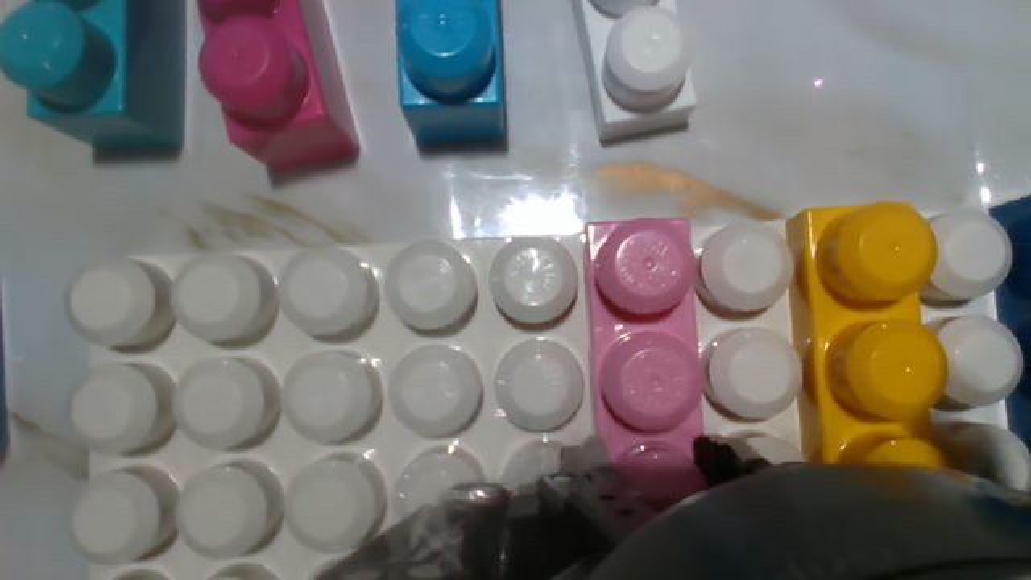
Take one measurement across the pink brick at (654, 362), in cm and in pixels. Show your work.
Physical size ~ 3.2 cm
Endpoints: (592, 365), (698, 360)
Size in the image = sqrt((698 - 592)**2 + (365 - 360)**2) = 106 px
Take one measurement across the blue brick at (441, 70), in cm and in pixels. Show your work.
Physical size ~ 3.2 cm
Endpoints: (398, 73), (503, 68)
Size in the image = sqrt((503 - 398)**2 + (73 - 68)**2) = 105 px
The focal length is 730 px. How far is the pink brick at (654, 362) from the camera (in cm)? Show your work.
Depth = focal length * physical size / size in the image = 730 * 3.2 / 106 = 22.0 cm
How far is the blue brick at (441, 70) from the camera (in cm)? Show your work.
Depth = focal length * physical size / size in the image = 730 * 3.2 / 105 = 22.2 cm
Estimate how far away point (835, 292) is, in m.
0.213
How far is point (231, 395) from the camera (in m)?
0.215
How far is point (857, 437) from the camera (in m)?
0.211
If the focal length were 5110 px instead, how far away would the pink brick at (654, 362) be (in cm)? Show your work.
Depth = focal length * physical size / size in the image = 5110 * 3.2 / 106 = 154.3 cm
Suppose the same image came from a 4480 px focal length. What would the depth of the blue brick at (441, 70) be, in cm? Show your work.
Depth = focal length * physical size / size in the image = 4480 * 3.2 / 105 = 136.5 cm
